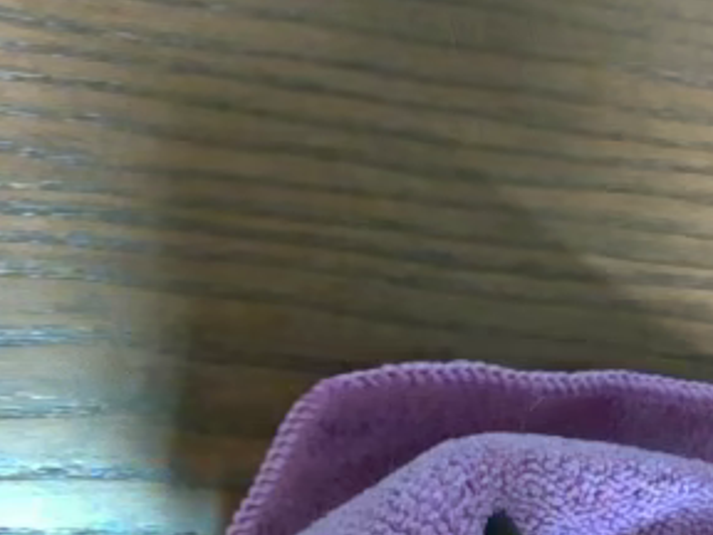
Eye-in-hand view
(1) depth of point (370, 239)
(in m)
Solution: Approx. 0.15 m.
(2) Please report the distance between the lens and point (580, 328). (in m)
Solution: Approx. 0.15 m.
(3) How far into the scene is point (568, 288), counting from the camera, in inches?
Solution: Approx. 6 in.
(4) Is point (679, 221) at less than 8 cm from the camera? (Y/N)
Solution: N.
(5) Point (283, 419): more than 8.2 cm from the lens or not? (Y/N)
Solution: Y.
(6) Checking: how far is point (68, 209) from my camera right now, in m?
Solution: Approx. 0.14 m.
